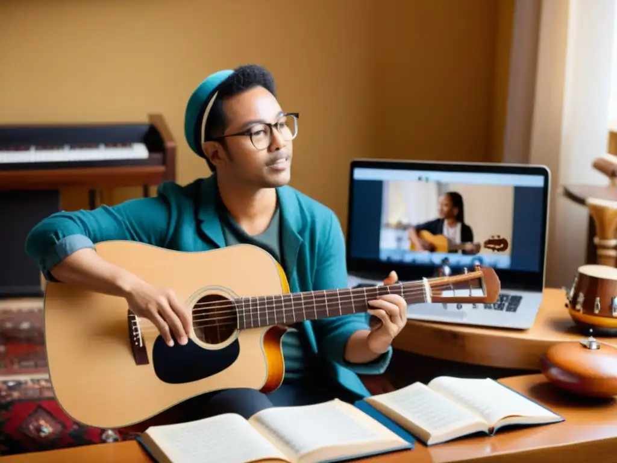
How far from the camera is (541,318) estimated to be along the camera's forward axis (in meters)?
1.79

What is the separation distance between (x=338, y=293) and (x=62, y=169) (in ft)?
5.51

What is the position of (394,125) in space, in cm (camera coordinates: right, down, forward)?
(37, -45, 336)

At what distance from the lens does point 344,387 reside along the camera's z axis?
1.50 meters

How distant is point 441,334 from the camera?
1.73 metres

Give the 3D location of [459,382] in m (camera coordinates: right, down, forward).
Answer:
(0.27, 0.27, 1.40)

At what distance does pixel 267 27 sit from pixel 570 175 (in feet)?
4.58

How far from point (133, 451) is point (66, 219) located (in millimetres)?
445

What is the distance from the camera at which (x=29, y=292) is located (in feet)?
9.95

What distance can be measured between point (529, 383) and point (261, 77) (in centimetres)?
74

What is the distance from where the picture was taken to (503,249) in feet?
5.68

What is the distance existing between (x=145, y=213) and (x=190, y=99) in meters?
0.23

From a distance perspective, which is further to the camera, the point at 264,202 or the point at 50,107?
the point at 50,107

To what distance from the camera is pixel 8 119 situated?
3.12m

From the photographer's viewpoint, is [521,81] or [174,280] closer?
[174,280]

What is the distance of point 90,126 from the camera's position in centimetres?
295

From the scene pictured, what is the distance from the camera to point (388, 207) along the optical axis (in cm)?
192

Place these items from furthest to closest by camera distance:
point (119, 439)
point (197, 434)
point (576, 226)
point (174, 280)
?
1. point (576, 226)
2. point (119, 439)
3. point (174, 280)
4. point (197, 434)

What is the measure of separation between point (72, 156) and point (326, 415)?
1852 millimetres

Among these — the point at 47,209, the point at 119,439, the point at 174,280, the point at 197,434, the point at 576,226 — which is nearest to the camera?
the point at 197,434

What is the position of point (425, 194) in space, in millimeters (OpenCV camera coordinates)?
(281, -89, 1896)

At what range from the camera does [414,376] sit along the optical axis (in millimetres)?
2074

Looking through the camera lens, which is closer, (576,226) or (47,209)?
(576,226)
